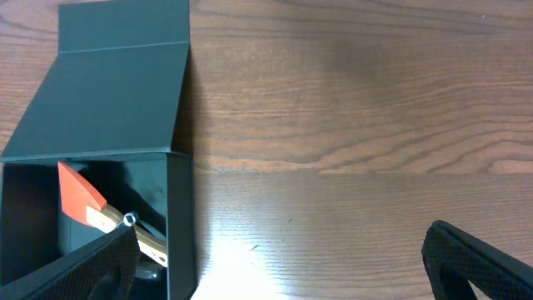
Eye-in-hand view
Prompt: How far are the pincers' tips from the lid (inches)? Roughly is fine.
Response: 13 in

